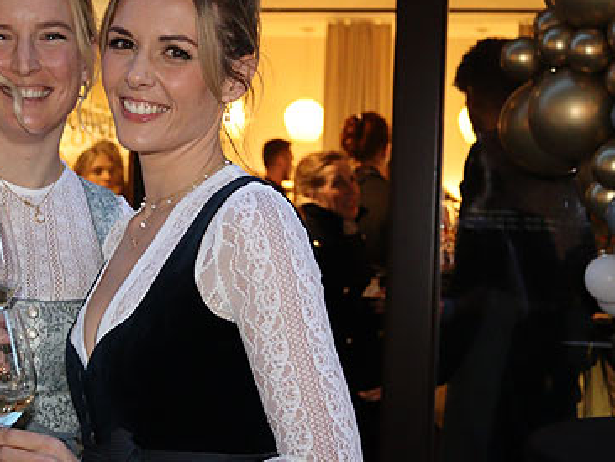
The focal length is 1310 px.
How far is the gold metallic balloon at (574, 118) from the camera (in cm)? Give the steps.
Edges: (570, 71), (571, 166)
Actual size ~ 26.4 cm
Apparent size = sqrt((571 - 570)**2 + (166 - 71)**2) = 95 px
Depth = focal length * actual size / apparent size = 1310 * 26.4 / 95 = 364.0 cm
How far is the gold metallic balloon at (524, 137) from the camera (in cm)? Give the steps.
Edges: (518, 86), (561, 175)
Actual size ~ 29.6 cm
Apparent size = sqrt((561 - 518)**2 + (175 - 86)**2) = 99 px
Depth = focal length * actual size / apparent size = 1310 * 29.6 / 99 = 391.7 cm
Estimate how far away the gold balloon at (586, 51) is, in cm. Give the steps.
Edges: (589, 29), (589, 73)
Actual size ~ 12.0 cm
Apparent size = 73 - 29 = 44 px
Depth = focal length * actual size / apparent size = 1310 * 12.0 / 44 = 357.3 cm
